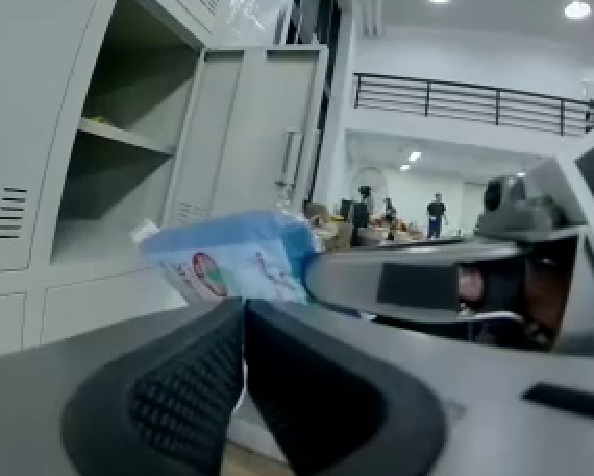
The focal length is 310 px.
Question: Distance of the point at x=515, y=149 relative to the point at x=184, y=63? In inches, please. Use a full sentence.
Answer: The distance separating the point at x=184, y=63 and the point at x=515, y=149 is roughly 280.0 in.

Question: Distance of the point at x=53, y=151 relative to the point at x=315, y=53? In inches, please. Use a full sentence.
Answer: The distance separating the point at x=315, y=53 and the point at x=53, y=151 is roughly 16.9 in.

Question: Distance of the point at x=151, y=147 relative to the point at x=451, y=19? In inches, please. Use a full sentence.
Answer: The distance separating the point at x=451, y=19 and the point at x=151, y=147 is roughly 279.5 in.

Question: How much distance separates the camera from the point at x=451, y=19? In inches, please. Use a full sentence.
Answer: Measured from the camera, the point at x=451, y=19 is 203.5 in away.

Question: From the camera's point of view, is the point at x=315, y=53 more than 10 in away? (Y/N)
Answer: Y.

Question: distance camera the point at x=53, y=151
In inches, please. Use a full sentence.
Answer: The distance from the camera to the point at x=53, y=151 is 11.8 in.

